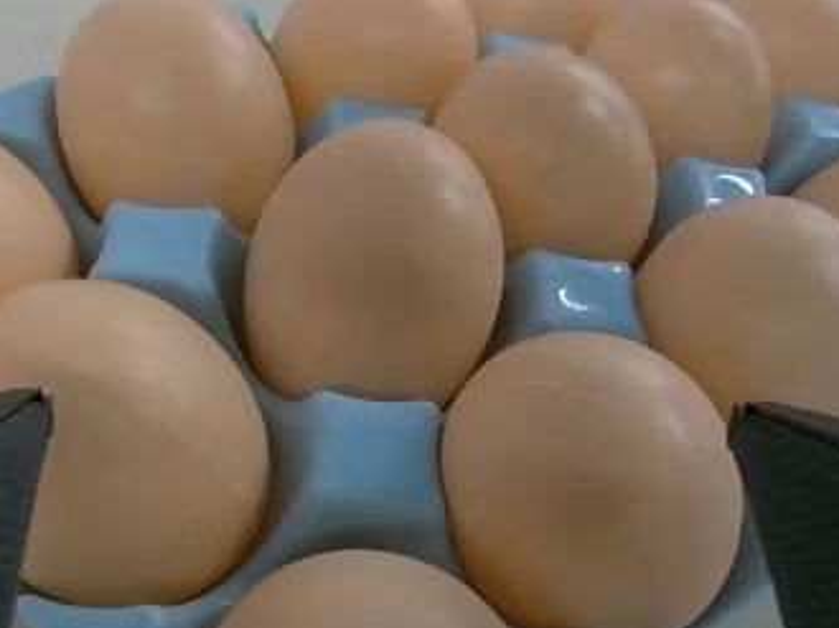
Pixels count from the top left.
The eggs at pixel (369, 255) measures 1.4 inches across.
